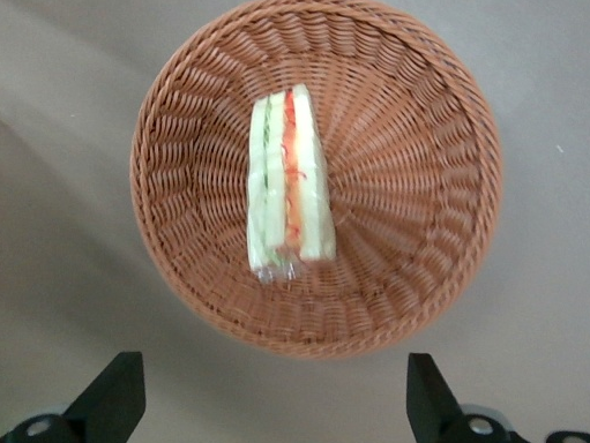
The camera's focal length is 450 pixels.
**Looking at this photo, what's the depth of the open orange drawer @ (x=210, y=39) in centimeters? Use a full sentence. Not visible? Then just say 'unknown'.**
unknown

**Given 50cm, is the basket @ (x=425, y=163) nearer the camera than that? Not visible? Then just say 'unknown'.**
Yes

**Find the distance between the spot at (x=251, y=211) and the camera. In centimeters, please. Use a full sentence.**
From the viewpoint of this photo, the spot at (x=251, y=211) is 32.1cm away.

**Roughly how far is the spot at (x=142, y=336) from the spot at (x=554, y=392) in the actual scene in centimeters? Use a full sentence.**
A straight line from the spot at (x=142, y=336) to the spot at (x=554, y=392) would be 41.8cm long.

